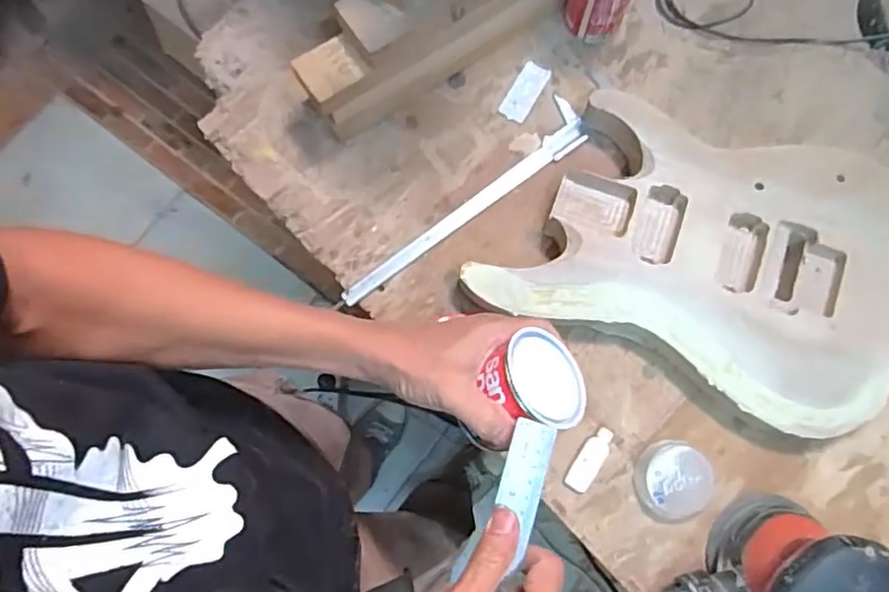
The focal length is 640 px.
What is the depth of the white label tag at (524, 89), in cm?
73.8
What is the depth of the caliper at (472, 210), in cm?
70.0
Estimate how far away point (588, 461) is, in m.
0.644
